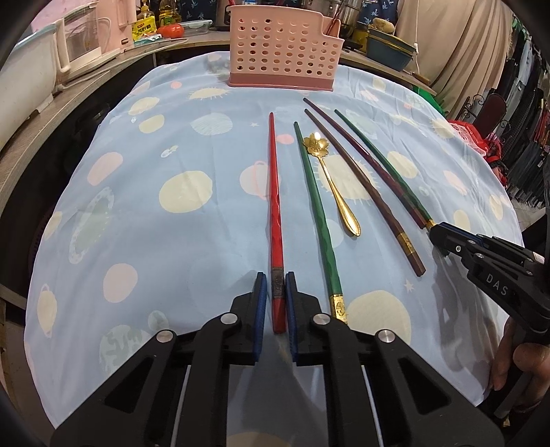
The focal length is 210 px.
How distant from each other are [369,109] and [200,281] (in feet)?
1.092

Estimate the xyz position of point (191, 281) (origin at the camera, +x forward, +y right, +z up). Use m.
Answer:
(0.121, -0.052, -0.036)

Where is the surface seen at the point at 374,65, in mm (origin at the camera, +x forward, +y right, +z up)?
(543, 358, 569)

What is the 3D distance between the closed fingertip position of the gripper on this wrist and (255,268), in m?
0.014

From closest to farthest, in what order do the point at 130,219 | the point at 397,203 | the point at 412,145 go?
the point at 130,219 < the point at 397,203 < the point at 412,145

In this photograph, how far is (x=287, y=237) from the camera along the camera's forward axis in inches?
5.82

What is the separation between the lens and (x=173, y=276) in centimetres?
12.0

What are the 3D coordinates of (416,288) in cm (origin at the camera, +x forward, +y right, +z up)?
(13.3, 11.0, -5.1)

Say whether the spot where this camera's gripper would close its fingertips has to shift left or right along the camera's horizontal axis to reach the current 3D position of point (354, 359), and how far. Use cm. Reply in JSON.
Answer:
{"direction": "right", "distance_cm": 2.4}

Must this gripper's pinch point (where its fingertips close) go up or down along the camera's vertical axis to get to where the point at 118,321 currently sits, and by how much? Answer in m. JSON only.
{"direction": "down", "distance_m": 0.027}

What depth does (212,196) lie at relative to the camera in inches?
6.33

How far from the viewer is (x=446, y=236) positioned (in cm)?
13.8

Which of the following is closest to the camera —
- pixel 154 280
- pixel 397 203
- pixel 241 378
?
pixel 241 378

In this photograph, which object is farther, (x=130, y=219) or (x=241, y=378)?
(x=130, y=219)

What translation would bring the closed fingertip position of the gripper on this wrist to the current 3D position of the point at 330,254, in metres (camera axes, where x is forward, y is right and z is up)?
(0.009, 0.038, 0.013)

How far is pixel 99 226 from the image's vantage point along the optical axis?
0.129 m

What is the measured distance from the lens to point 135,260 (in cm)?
12.1

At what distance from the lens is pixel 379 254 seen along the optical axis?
0.147m

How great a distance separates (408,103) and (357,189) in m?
0.382

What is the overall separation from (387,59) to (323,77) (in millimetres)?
615

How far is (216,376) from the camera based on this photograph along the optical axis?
1.74 inches

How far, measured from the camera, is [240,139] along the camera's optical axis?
0.205m

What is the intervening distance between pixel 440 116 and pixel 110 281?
65.1 cm

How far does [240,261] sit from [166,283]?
0.051m

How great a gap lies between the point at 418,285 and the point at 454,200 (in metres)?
0.154

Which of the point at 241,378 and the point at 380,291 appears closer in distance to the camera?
the point at 241,378

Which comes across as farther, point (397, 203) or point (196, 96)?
point (196, 96)
